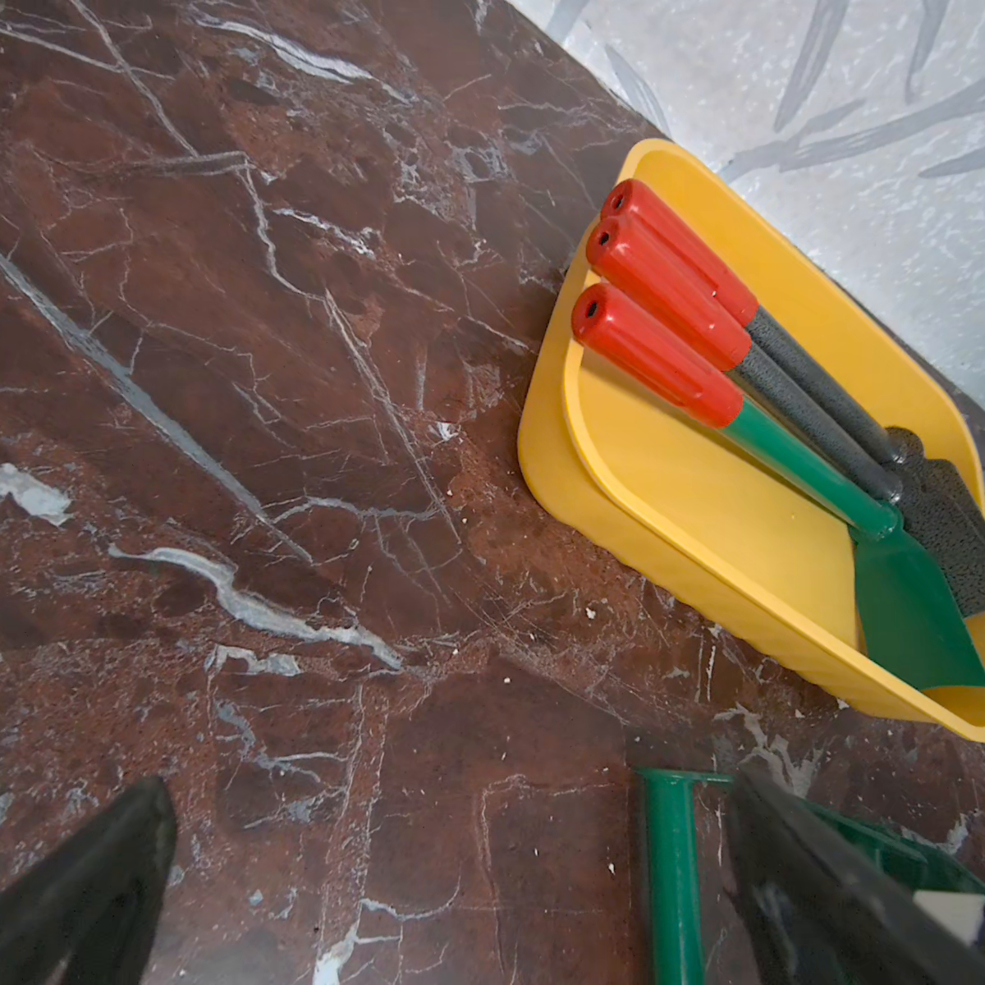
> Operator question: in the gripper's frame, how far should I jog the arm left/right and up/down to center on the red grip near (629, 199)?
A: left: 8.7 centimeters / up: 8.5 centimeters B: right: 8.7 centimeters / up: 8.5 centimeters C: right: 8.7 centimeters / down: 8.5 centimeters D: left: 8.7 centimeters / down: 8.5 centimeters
B: right: 8.7 centimeters / up: 8.5 centimeters
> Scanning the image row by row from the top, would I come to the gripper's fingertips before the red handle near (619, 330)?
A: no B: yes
A: no
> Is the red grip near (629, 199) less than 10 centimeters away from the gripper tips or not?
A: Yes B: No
B: No
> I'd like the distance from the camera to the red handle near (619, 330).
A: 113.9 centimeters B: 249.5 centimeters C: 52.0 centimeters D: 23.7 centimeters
D: 23.7 centimeters
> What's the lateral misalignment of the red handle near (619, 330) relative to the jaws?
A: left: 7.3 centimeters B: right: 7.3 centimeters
B: right: 7.3 centimeters
